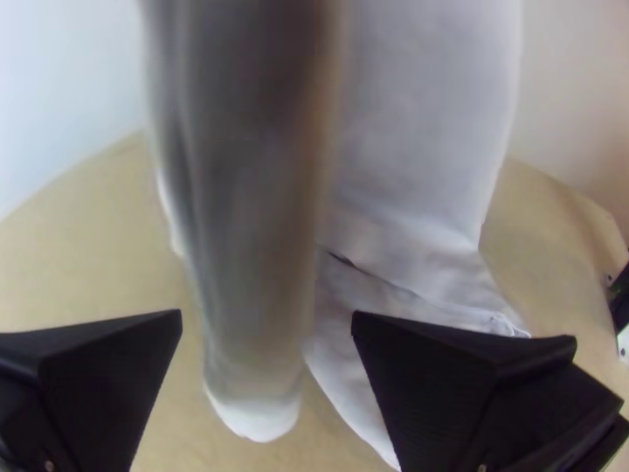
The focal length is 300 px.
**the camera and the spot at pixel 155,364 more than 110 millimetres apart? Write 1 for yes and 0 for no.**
0

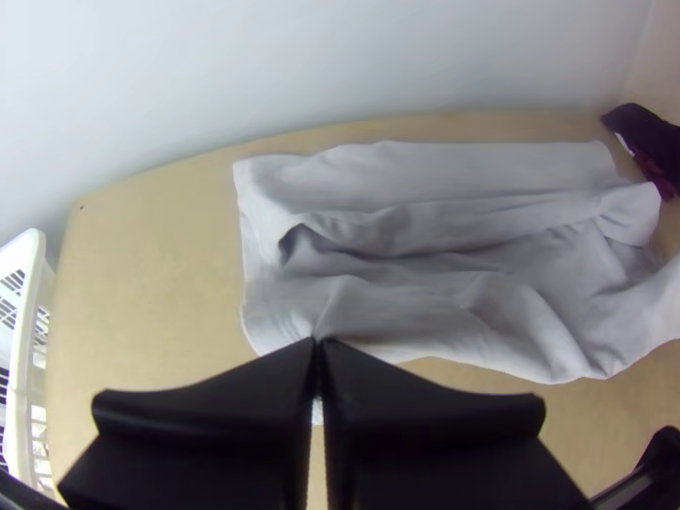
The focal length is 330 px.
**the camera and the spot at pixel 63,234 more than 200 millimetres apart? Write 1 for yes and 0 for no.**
1

